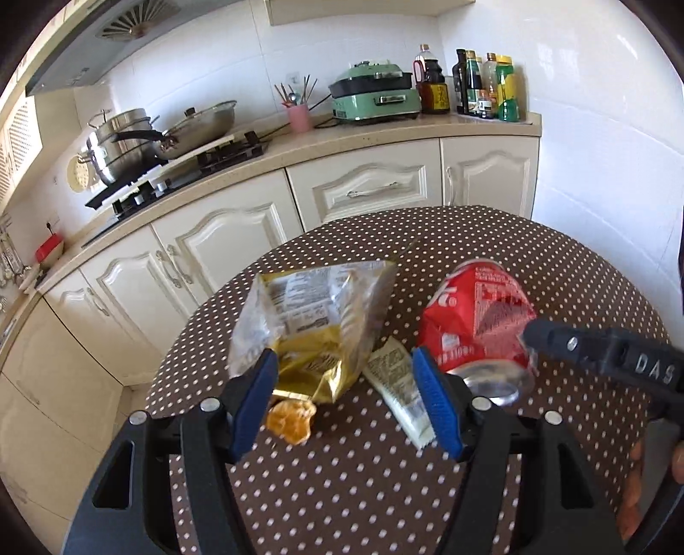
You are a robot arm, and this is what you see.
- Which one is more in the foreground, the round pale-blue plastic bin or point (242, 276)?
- I can't see the round pale-blue plastic bin here.
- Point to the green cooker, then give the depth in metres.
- (376, 98), 0.58 meters
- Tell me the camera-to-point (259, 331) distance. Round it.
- 0.19 meters or so.
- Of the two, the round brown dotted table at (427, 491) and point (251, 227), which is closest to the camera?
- The round brown dotted table at (427, 491) is closer to the camera.
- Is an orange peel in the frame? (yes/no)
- Yes
